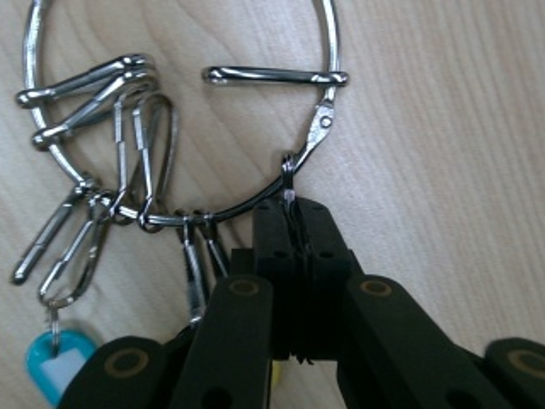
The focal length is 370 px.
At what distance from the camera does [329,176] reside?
0.361ft

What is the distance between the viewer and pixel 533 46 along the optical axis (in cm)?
10.7

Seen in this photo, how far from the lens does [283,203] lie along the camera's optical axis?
110 mm

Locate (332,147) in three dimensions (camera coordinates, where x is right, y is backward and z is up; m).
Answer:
(0.017, -0.109, 0.017)

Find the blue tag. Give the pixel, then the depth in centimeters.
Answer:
(58, 362), 11.2 centimeters

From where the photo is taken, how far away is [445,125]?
10.9cm

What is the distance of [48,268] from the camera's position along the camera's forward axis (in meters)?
0.109

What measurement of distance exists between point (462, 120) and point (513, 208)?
0.032 meters

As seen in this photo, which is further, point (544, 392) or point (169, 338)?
point (169, 338)

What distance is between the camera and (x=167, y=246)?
110 mm

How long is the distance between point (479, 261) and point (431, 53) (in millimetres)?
64

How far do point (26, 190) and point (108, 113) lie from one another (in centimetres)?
3.3

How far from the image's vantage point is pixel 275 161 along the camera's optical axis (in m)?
0.108

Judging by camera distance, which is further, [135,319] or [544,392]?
[135,319]

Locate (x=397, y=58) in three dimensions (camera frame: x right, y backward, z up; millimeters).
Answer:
(35, -105, 41)

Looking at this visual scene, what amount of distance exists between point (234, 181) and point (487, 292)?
8.7 cm

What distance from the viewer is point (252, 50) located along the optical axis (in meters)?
0.102

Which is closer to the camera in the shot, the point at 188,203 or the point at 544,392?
the point at 544,392
